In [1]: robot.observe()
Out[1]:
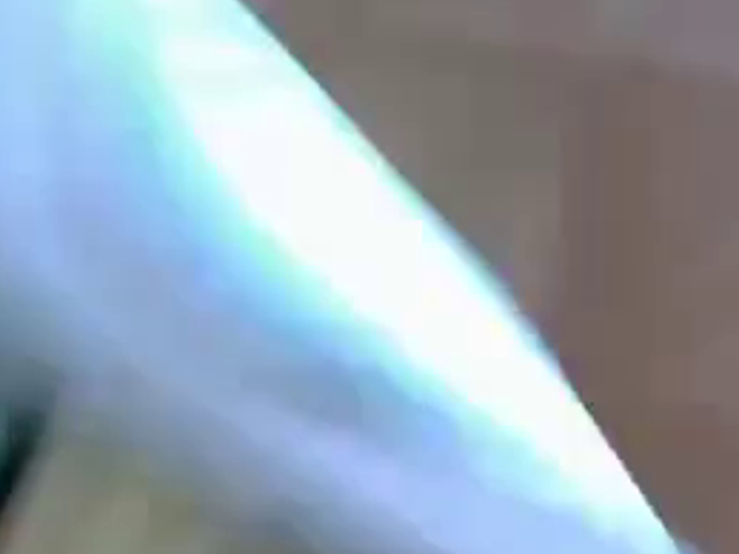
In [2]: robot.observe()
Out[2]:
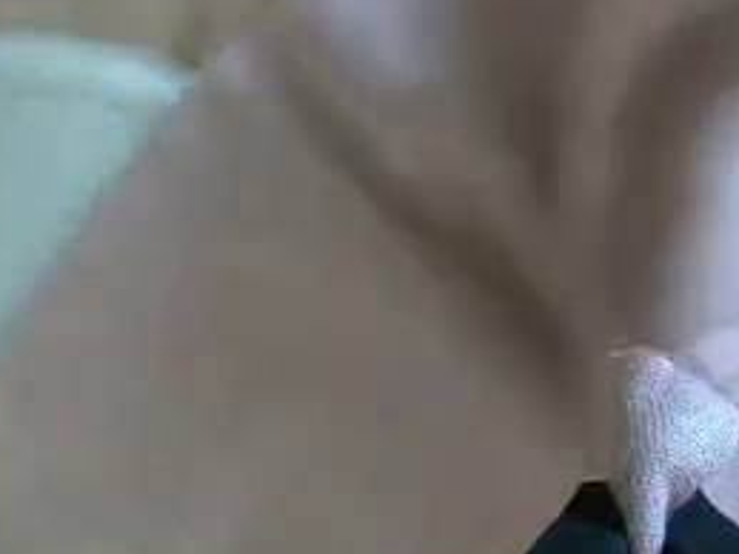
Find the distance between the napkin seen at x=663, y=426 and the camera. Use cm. Around 9.6 centimetres
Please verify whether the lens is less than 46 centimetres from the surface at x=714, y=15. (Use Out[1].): Yes
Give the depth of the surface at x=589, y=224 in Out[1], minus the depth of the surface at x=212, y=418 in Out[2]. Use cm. 3.6 centimetres
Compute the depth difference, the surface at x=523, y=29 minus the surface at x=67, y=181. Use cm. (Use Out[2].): Around -4.7 centimetres
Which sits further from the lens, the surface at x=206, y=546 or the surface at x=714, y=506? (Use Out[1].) The surface at x=206, y=546
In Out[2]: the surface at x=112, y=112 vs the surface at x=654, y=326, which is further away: The surface at x=112, y=112
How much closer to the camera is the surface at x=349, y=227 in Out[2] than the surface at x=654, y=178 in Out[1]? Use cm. 4.1 centimetres
